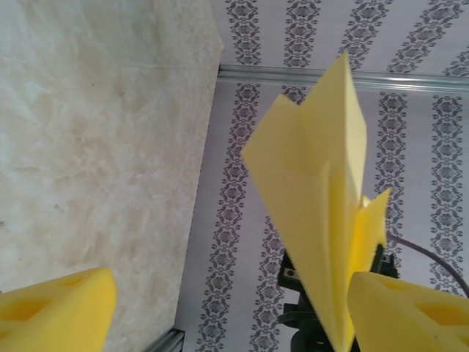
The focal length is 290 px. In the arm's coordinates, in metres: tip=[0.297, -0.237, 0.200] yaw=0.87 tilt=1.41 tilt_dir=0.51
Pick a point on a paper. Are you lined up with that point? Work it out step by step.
Paper: at (303, 154)
Going straight down, the gripper lands: left of the image
Error right in the image ≈ 0.104 m
Error up in the image ≈ -0.030 m
Image right, in the arm's axes = (cos(yaw), sin(yaw)) = (cos(0.87), sin(0.87)) = (0.645, 0.764)
Image up, in the arm's axes = (-sin(yaw), cos(yaw)) = (-0.764, 0.645)
Move = error right × image right + error up × image up = 0.104 × (0.645, 0.764) + (-0.030) × (-0.764, 0.645) = (0.090, 0.060) m
Goal = tip + move = (0.297, -0.237) + (0.090, 0.060) = (0.387, -0.177) m
Distance to move = √(0.090² + 0.060²) = 0.108 m
Lined up (within 0.02 m)? 0.108 ≥ 0.02, so no
